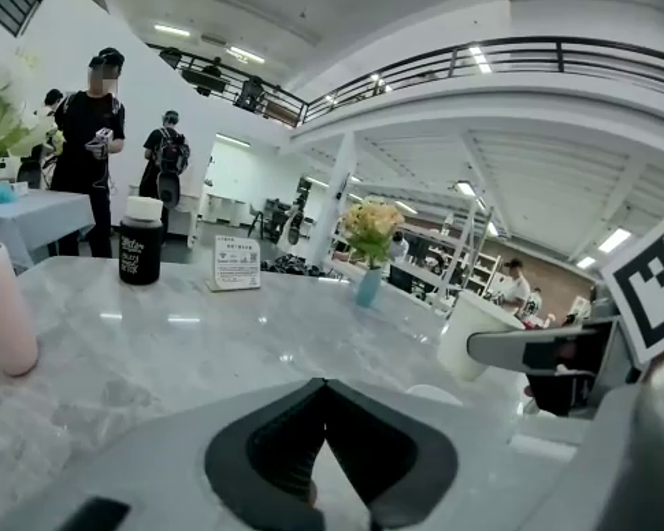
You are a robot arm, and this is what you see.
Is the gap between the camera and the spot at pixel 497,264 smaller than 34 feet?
Yes.
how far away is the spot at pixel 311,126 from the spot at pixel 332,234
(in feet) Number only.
8.2
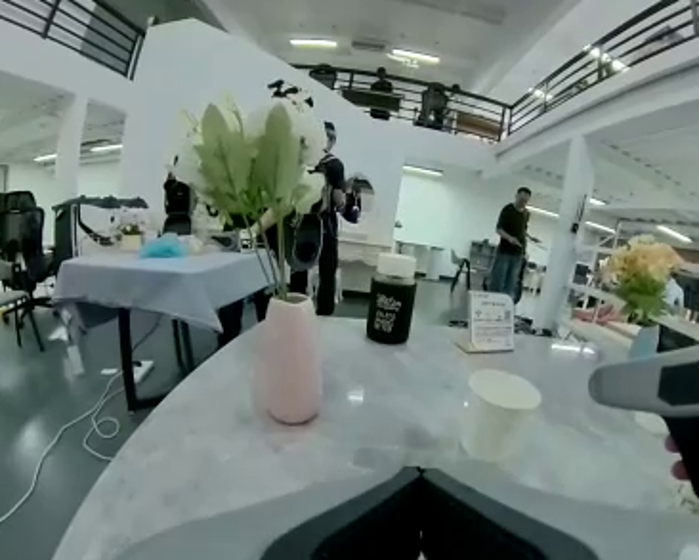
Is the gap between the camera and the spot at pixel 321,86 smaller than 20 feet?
Yes.
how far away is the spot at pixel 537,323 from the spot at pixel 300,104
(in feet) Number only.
11.0
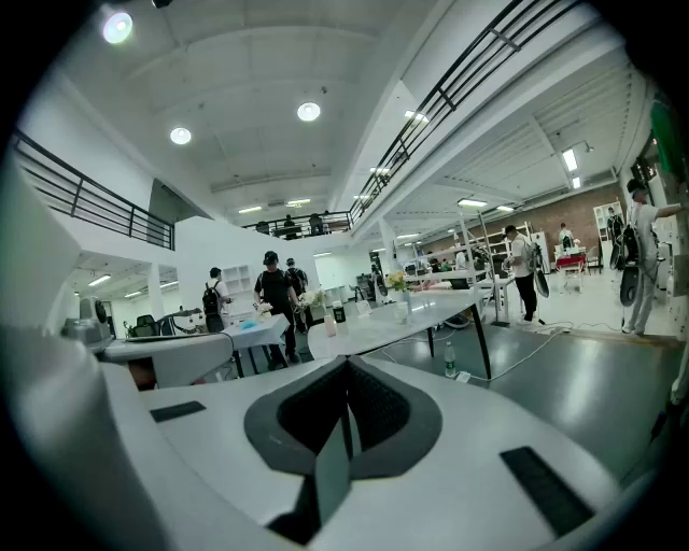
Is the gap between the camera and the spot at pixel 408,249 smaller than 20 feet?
Yes.
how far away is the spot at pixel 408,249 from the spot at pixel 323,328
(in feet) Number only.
12.2
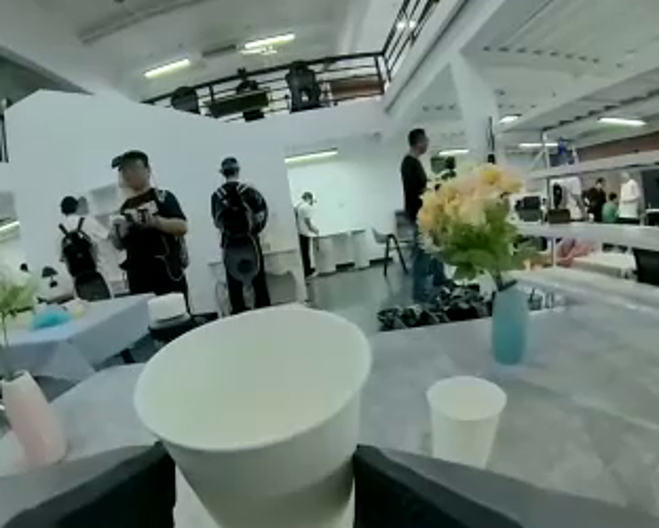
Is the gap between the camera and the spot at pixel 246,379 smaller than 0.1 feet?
No.
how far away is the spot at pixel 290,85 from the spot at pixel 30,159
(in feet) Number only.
13.4
